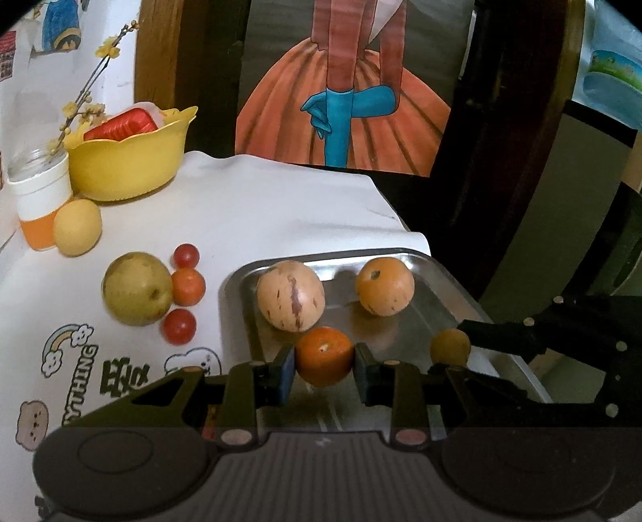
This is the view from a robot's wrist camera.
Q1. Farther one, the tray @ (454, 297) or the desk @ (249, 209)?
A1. desk

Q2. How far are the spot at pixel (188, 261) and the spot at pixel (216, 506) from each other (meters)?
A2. 0.23

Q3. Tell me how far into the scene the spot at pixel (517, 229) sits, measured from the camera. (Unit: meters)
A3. 0.68

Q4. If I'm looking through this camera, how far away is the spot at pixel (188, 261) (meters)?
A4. 0.24

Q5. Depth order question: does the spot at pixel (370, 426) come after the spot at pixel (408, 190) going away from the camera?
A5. No.

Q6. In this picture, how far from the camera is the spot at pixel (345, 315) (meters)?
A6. 0.23

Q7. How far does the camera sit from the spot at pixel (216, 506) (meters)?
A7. 0.04

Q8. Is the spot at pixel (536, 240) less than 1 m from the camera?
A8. Yes.

